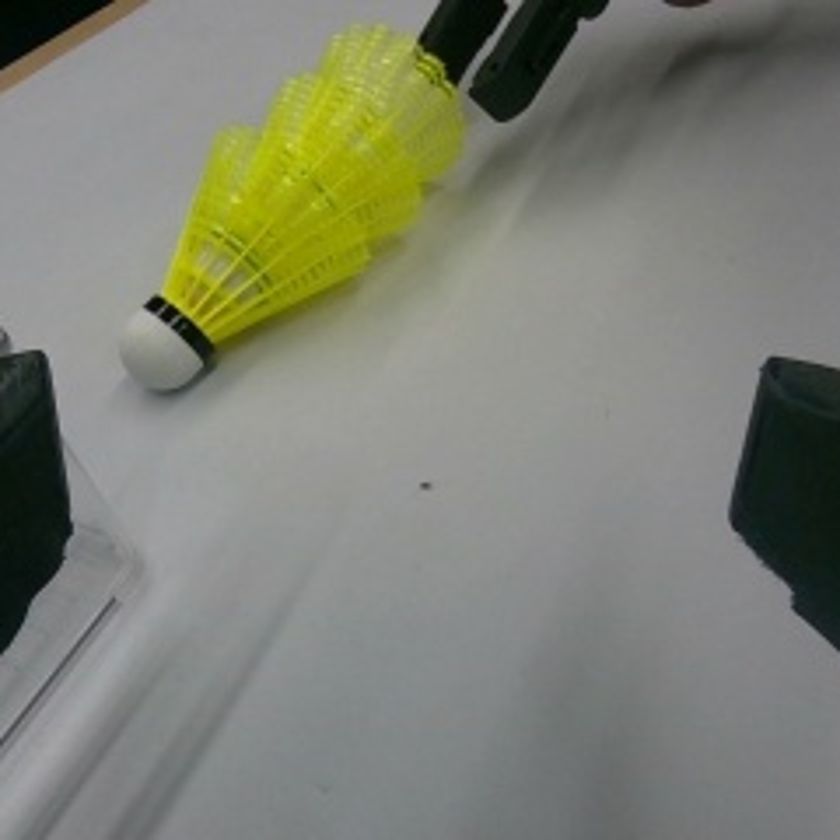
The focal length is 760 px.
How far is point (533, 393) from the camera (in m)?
0.217
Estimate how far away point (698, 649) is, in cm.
15.8
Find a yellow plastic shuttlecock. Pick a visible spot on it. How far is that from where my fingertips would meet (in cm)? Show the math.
Where the fingertips would meet: at (414, 433), depth: about 11.2 cm
Yellow plastic shuttlecock: at (313, 180), depth: about 24.5 cm
Ahead = object depth - fingertip depth = 24.5 - 11.2 = 13.3 cm
Right of the fingertips: about -2.1 cm
Down from the fingertips: about -7.9 cm
Total distance = sqrt(ahead^2 + right^2 + down^2) = sqrt(13.3^2 + (-2.1)^2 + (-7.9)^2) = 15.6 cm
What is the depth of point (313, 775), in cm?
15.5
